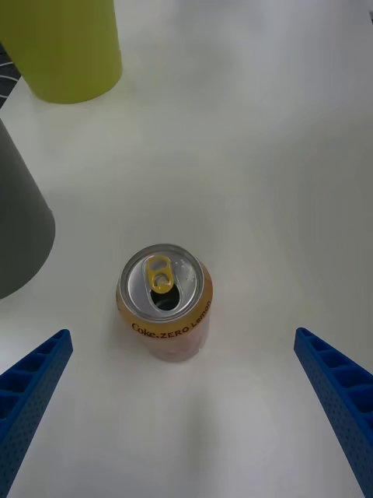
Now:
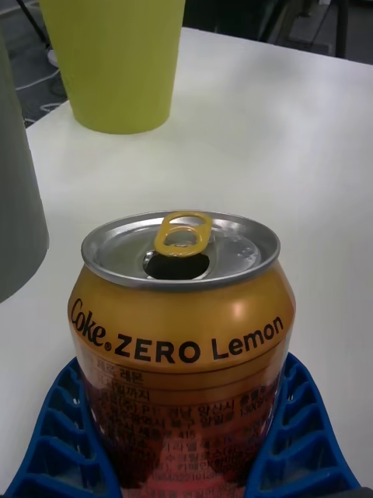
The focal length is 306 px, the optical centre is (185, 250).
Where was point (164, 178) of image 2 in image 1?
[133, 137]
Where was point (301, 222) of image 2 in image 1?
[260, 148]
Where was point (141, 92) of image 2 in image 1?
[90, 56]
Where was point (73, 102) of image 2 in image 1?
[29, 81]
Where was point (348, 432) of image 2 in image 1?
[312, 303]
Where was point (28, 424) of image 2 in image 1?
[87, 351]
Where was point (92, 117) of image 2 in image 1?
[51, 93]
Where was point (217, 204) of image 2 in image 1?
[185, 150]
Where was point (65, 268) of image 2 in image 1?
[75, 237]
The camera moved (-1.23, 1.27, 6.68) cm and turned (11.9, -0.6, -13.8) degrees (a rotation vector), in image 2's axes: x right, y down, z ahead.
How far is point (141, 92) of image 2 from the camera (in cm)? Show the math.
Match in image 1: (90, 56)
Lens distortion: small
Without the rotation = (90, 56) rotated by (-11.9, 0.6, 13.8) degrees = (140, 121)
Parallax in y = 121 - 92 = 29 px
Pixels from centre = 121 - 250 = -129 px
Depth = (focal length × move down - pixels from centre × move ahead) / parallax = (306 × 1.27 - (-129) × 6.68) / 29 = (388.62 - (-861.72)) / 29 = 1250.34 / 29 = 43.1 cm
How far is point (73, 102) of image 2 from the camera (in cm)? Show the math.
Match in image 1: (29, 81)
Lens distortion: small
Without the rotation = (29, 81) rotated by (-11.9, 0.6, 13.8) degrees = (81, 129)
Parallax in y = 129 - 102 = 27 px
Pixels from centre = 129 - 250 = -121 px
Depth = (focal length × move down - pixels from centre × move ahead) / parallax = (306 × 1.27 - (-121) × 6.68) / 27 = (388.62 - (-808.28)) / 27 = 1196.9 / 27 = 44.3 cm
